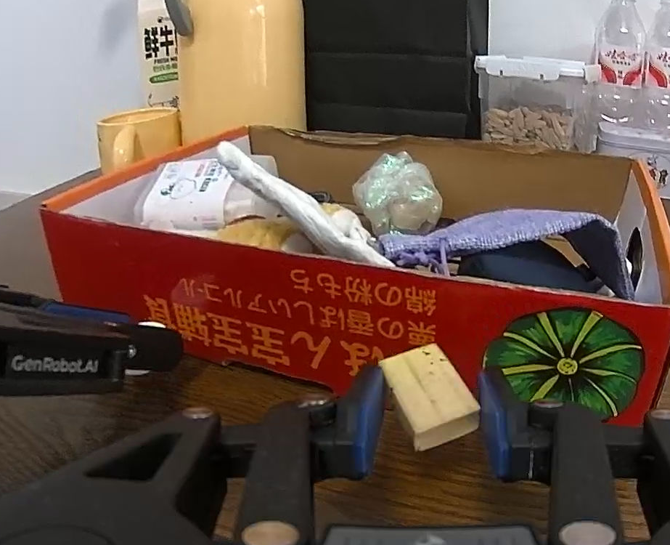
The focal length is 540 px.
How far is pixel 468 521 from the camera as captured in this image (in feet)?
0.56

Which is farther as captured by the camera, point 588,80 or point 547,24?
point 547,24

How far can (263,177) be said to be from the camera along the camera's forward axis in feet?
0.74

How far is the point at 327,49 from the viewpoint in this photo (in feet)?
1.99

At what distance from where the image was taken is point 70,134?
3.345 feet

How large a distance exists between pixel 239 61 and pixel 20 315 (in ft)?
1.38

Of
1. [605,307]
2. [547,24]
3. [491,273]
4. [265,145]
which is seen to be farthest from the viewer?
[547,24]

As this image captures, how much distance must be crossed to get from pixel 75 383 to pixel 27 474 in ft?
0.30

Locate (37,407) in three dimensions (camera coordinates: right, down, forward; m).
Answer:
(-0.153, 0.067, 0.237)

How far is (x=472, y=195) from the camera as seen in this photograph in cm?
40.4

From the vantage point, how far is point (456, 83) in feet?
1.79

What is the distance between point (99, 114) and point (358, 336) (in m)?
0.94

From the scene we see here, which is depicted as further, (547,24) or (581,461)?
(547,24)

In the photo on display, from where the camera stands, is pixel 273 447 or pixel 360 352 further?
pixel 360 352

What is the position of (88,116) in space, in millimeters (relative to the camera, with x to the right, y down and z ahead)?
(-508, -300, 977)

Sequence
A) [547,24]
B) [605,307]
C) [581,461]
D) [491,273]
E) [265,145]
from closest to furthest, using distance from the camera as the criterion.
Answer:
[581,461], [605,307], [491,273], [265,145], [547,24]

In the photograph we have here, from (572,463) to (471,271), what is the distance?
14.3 cm

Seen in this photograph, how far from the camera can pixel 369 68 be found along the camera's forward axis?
1.929 ft

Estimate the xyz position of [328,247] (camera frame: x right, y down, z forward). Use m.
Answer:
(-0.003, -0.009, 0.204)

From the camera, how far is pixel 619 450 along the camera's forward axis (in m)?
0.08

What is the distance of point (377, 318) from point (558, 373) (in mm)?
72

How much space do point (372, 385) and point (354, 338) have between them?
0.10 meters

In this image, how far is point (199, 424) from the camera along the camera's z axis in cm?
9.0
